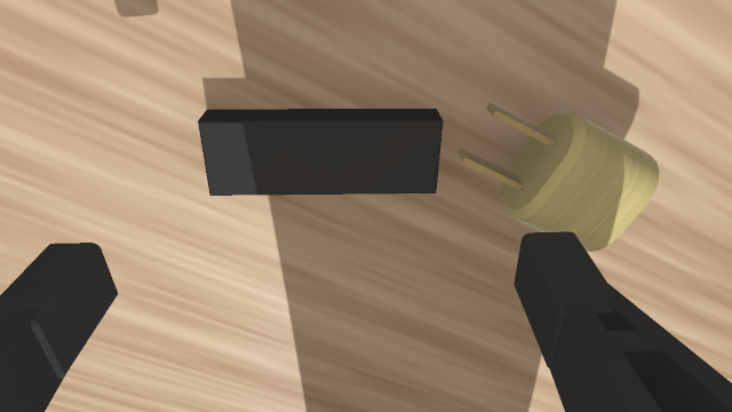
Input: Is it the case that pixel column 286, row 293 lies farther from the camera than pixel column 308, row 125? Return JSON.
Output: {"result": true}
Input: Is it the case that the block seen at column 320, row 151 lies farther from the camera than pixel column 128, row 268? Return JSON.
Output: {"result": false}
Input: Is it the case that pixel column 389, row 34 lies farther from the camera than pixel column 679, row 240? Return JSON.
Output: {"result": false}
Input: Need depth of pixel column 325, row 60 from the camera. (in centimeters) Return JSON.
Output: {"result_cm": 11.4}
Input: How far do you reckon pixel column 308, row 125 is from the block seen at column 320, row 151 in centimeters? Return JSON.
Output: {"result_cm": 0.7}
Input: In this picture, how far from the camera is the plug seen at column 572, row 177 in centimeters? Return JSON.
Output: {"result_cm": 10.7}
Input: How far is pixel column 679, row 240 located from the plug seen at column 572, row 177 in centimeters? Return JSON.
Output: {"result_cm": 6.4}
